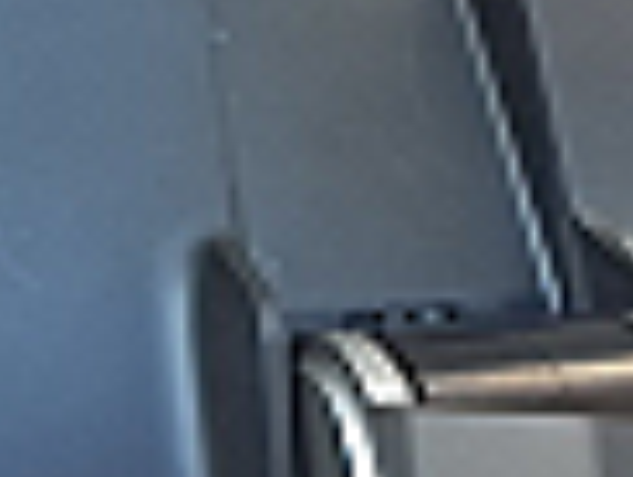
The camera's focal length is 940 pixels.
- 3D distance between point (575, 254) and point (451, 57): 5.6 in
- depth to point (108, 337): 17.0 in
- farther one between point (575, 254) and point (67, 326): point (575, 254)
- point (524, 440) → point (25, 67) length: 11.4 in
